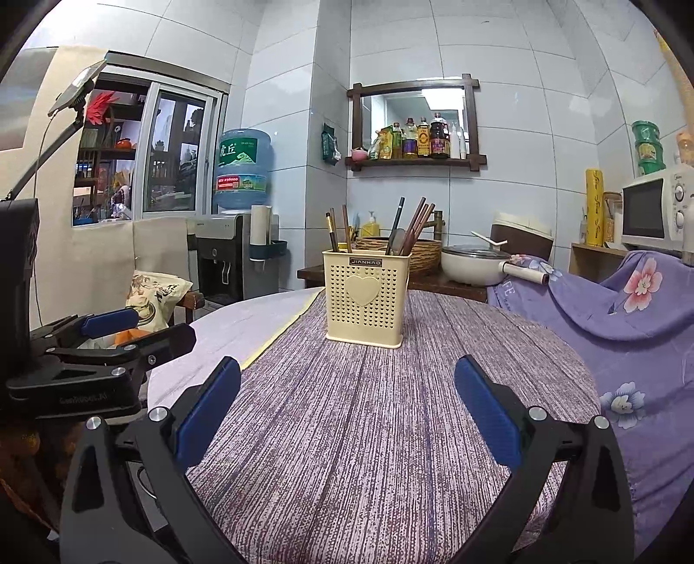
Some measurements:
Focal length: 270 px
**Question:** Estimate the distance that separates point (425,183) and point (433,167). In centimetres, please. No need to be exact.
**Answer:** 10 centimetres

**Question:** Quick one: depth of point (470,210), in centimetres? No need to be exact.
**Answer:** 122 centimetres

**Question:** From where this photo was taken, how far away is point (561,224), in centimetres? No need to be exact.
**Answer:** 100 centimetres

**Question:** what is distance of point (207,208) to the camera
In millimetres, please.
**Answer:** 1252 millimetres

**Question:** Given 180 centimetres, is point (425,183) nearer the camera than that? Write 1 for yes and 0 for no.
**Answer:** 1

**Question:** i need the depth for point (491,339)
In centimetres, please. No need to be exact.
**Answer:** 45 centimetres

